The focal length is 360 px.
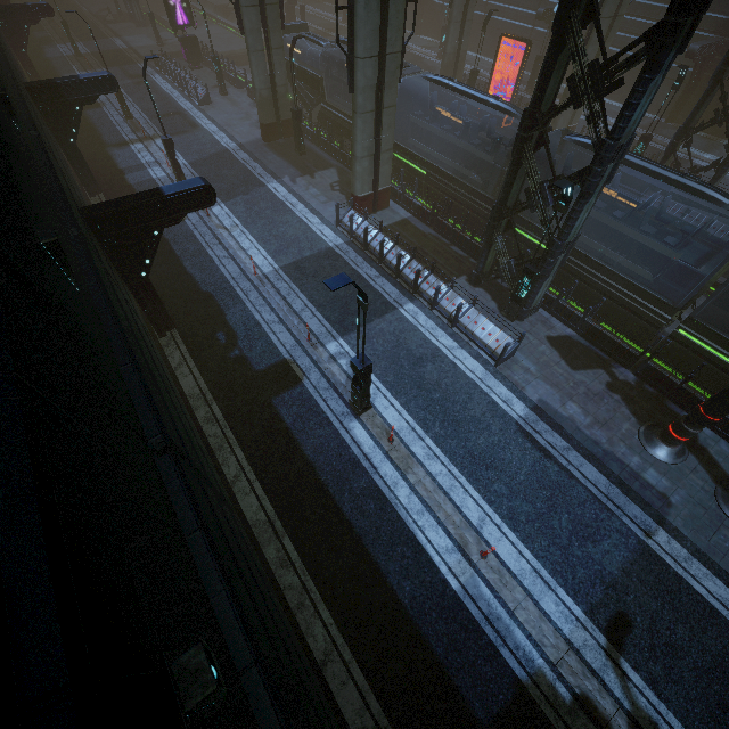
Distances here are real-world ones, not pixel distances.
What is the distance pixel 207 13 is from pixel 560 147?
52161 millimetres

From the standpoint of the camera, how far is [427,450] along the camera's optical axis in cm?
1135

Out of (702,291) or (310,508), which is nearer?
(310,508)

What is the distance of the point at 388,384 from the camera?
12.8m

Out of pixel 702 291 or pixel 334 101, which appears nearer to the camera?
pixel 702 291

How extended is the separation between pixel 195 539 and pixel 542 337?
13.9 m

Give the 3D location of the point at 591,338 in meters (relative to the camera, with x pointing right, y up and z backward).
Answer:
(8.79, 0.99, -14.09)

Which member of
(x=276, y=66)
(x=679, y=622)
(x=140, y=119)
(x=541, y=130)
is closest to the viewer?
(x=679, y=622)

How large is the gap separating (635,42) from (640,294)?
311 inches

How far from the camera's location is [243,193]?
20297 mm

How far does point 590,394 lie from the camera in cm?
1277

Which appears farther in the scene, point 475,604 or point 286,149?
point 286,149

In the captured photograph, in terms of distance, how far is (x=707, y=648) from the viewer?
854cm

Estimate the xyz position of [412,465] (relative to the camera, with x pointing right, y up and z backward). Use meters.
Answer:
(1.46, -3.05, -11.02)

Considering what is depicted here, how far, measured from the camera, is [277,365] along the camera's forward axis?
13.2 m

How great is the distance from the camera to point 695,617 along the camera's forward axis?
8.90 meters

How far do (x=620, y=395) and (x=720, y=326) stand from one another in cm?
453

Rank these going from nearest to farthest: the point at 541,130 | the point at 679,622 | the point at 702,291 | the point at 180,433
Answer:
the point at 180,433
the point at 679,622
the point at 541,130
the point at 702,291

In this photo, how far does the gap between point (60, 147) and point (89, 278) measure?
54.9 feet

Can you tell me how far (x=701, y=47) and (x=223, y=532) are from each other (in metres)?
37.2

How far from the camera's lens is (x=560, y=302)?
1451 cm

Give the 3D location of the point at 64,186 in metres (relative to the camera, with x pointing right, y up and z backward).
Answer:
(-7.91, 4.70, -9.60)

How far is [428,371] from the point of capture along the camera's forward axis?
13180mm
